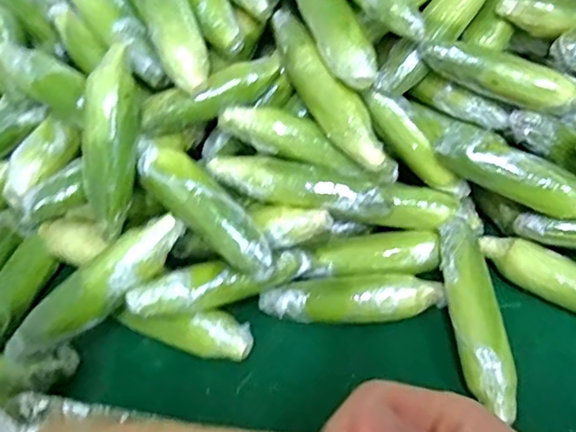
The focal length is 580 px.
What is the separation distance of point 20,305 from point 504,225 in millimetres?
618

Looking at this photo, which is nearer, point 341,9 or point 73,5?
point 341,9

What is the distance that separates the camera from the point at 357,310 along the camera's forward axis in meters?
0.69

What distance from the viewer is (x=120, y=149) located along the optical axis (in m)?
0.65

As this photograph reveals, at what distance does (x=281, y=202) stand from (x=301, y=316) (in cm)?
13.6

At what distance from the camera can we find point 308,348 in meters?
0.69

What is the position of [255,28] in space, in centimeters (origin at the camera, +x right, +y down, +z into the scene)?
(-4.4, -25.2, 77.2)

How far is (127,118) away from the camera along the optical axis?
65.3 cm

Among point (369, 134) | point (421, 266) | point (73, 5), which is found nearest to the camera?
point (369, 134)

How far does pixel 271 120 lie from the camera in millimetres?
683

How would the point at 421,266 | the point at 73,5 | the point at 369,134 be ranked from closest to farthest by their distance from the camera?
1. the point at 369,134
2. the point at 421,266
3. the point at 73,5

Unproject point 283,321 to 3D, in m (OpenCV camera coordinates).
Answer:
(-0.003, 0.124, 0.716)

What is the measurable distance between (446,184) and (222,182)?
272 millimetres

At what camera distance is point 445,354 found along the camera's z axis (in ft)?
2.22

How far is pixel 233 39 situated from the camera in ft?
2.37

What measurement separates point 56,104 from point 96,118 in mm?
125

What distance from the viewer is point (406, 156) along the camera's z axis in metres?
0.71

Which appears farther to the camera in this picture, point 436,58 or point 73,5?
point 73,5

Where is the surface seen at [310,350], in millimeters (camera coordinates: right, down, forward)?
(28, 153, 688)

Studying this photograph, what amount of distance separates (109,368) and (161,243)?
0.17 metres

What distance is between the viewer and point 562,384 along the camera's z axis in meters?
0.64

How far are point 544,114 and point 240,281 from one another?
0.41 metres

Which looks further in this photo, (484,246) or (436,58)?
(484,246)
